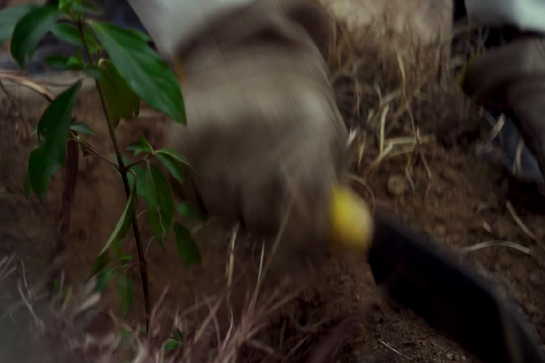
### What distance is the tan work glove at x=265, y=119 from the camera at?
About 462 millimeters.

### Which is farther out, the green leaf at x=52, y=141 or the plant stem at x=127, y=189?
The plant stem.

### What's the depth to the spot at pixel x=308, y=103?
About 460 millimeters.

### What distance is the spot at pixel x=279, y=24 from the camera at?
About 488 millimeters.

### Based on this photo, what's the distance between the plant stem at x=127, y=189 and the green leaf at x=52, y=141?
About 78 millimeters.

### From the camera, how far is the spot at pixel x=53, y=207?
About 579 millimeters.

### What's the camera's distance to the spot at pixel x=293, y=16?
About 506 millimeters.

